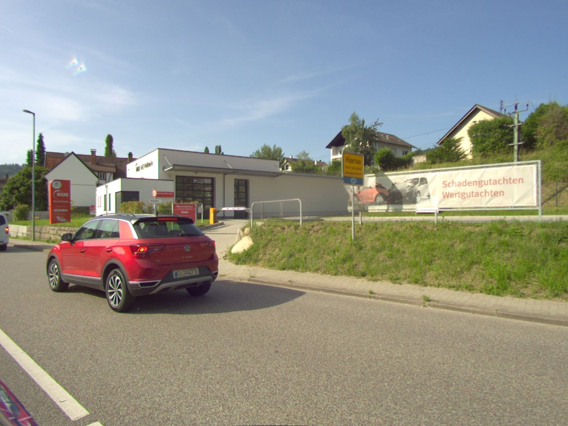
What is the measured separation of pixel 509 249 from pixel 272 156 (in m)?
70.9

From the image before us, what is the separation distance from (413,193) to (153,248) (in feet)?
21.3

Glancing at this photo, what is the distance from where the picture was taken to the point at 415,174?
8892 millimetres

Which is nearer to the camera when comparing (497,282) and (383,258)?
(497,282)

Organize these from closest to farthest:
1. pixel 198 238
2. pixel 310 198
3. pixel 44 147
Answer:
pixel 198 238 < pixel 310 198 < pixel 44 147

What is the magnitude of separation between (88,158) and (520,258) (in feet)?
206

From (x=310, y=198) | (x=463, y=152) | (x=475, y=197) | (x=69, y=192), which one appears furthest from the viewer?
(x=463, y=152)

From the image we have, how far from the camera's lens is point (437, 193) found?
28.1ft

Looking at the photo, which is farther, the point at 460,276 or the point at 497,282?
the point at 460,276

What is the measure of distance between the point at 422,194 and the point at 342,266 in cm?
266

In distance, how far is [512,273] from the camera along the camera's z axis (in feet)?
21.3

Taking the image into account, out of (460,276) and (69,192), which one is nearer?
(460,276)

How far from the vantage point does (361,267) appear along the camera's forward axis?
326 inches

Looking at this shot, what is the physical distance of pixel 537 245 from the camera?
6765mm

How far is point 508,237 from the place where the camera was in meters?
7.18

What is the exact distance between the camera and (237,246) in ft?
19.0

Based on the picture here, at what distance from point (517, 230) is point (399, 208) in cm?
263

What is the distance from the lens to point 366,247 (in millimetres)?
8753

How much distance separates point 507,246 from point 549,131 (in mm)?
42536

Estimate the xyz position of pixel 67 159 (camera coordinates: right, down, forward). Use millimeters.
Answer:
(-30304, -7223, 49081)

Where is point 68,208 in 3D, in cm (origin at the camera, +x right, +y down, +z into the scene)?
(-1534, -30, 2490)

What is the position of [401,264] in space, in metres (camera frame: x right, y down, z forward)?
(2.57, 1.10, 7.81)

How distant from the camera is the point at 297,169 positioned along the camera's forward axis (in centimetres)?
6838
